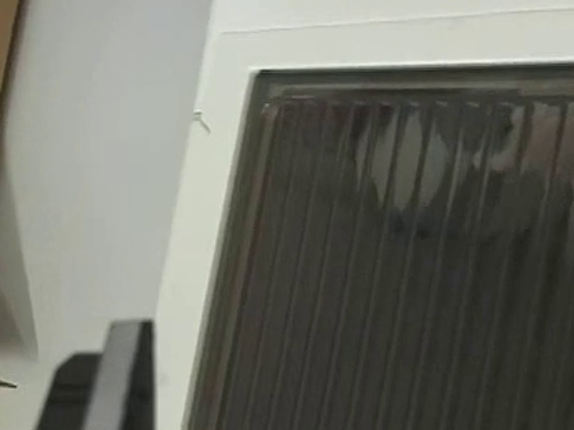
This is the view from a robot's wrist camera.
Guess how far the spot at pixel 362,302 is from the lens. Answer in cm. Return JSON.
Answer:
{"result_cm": 32.7}
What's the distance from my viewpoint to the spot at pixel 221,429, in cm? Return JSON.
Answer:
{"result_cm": 36.5}
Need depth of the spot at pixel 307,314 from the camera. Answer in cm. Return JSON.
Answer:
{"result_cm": 34.4}
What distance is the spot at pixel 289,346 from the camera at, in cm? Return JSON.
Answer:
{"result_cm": 34.8}
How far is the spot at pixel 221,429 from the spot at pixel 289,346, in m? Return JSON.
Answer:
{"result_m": 0.044}
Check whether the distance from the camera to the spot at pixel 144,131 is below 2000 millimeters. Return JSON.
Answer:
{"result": true}
